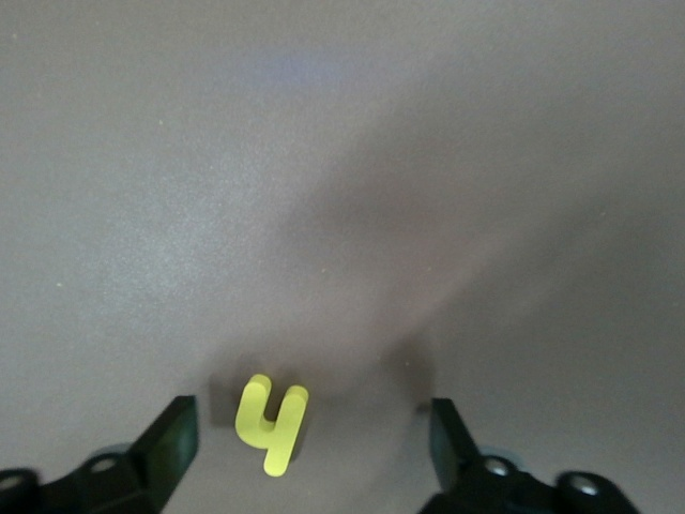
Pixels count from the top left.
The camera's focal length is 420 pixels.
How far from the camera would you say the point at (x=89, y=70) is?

about 145 mm

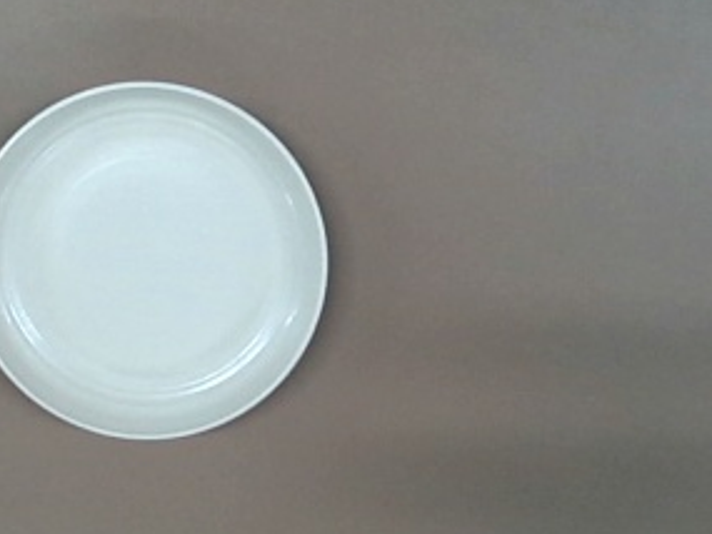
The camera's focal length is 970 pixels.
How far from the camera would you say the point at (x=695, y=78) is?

about 562 mm

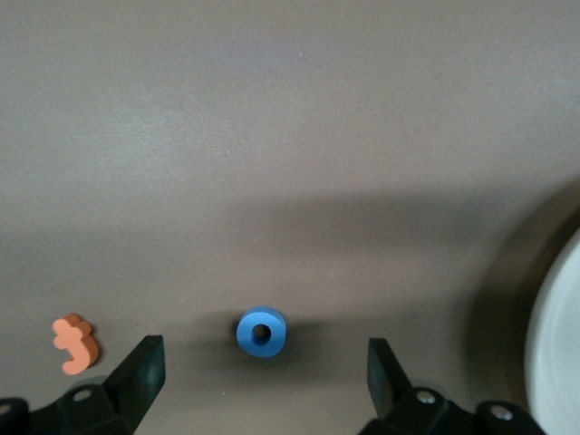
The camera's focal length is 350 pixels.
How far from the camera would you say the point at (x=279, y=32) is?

about 166 mm

